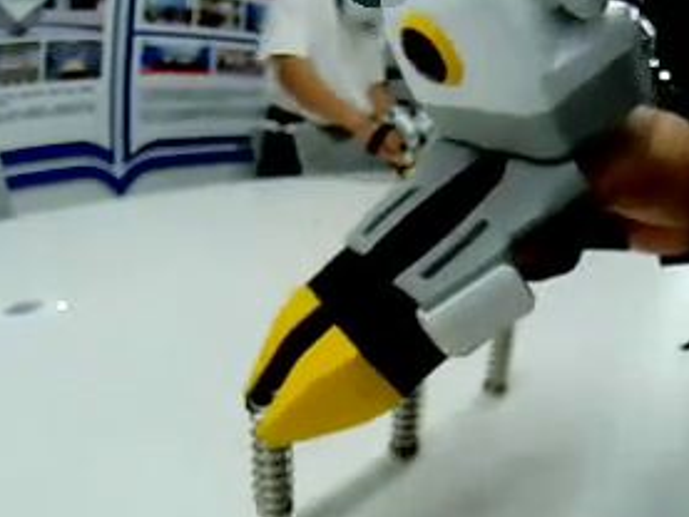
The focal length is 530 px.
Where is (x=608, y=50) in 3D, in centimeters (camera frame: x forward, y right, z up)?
(13.6, 7.7, 6.5)

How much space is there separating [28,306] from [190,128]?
2.147 m

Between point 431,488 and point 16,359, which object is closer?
point 431,488

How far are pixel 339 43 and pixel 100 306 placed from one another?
1169mm

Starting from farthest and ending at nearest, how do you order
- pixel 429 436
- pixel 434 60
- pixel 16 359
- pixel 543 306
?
pixel 543 306 > pixel 16 359 > pixel 429 436 > pixel 434 60

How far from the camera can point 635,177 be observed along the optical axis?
15.6cm

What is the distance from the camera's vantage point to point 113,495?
0.212m

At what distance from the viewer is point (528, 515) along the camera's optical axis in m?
0.207

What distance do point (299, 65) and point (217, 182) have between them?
1378mm

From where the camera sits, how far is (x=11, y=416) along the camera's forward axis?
0.267 m

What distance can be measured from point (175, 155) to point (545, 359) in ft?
7.615

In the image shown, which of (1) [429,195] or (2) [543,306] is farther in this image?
(2) [543,306]

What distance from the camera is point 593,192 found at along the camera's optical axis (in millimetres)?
152

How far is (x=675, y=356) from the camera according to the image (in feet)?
1.221

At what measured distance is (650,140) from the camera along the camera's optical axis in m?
0.157

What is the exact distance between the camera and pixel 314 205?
98.5 cm

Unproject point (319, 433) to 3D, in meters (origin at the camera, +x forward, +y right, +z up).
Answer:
(0.164, -0.009, -0.056)

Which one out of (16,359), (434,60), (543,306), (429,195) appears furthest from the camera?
(543,306)

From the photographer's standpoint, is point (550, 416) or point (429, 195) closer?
point (429, 195)

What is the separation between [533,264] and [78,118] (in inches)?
89.92

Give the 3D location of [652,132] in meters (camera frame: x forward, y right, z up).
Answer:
(0.158, 0.106, 0.047)

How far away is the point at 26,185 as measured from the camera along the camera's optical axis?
6.205 ft

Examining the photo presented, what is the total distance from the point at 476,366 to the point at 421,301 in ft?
0.744
